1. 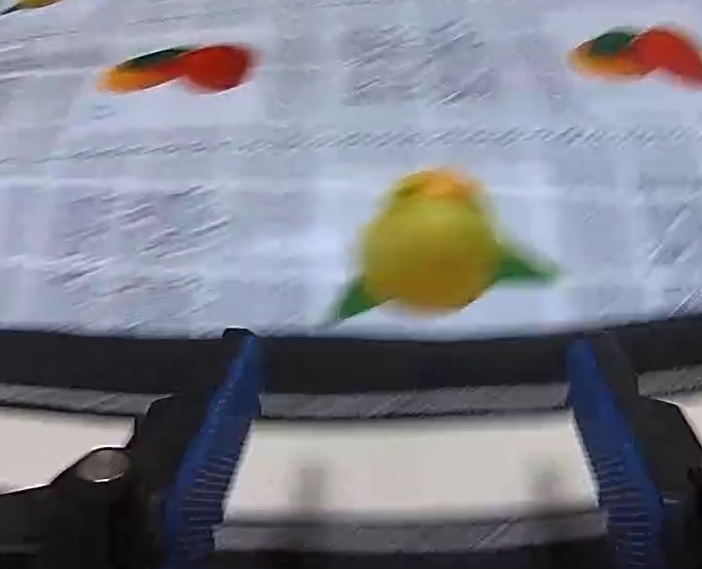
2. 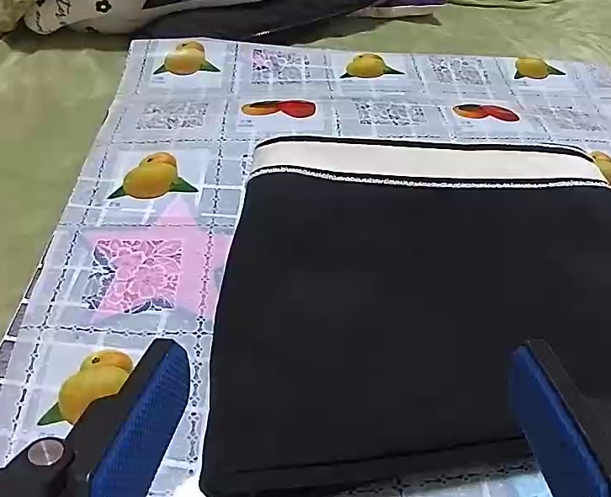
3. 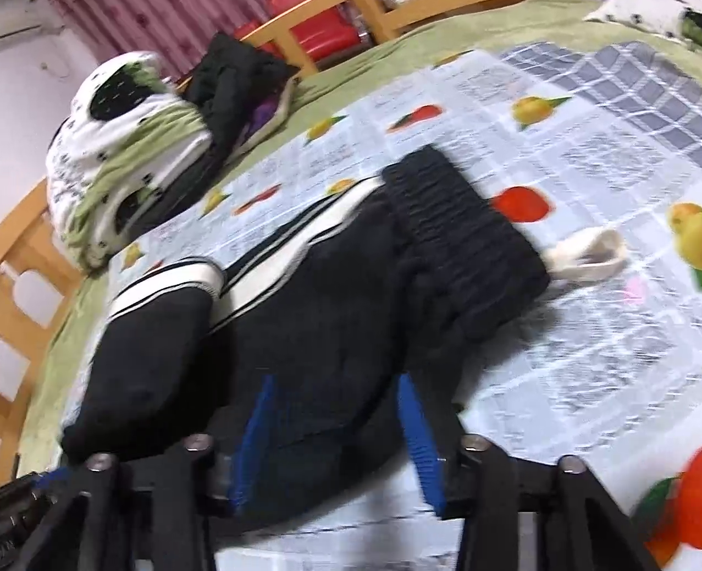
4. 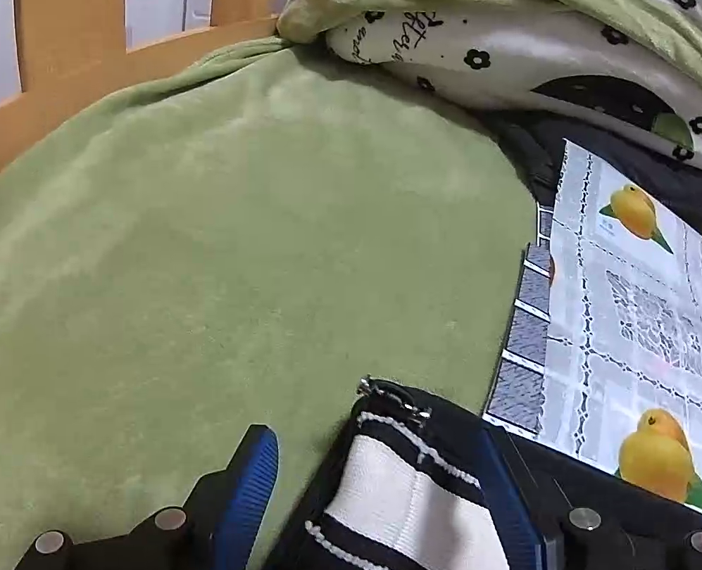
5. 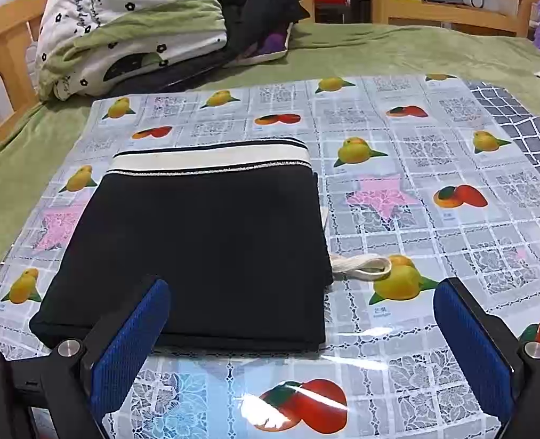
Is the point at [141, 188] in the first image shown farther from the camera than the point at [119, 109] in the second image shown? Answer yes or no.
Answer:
no
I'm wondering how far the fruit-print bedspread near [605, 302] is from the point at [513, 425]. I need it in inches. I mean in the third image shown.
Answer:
~3.6 inches
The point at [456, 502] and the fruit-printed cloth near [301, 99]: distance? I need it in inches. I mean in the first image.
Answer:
~7.7 inches
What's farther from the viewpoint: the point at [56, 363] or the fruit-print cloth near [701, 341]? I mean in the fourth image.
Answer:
the fruit-print cloth near [701, 341]
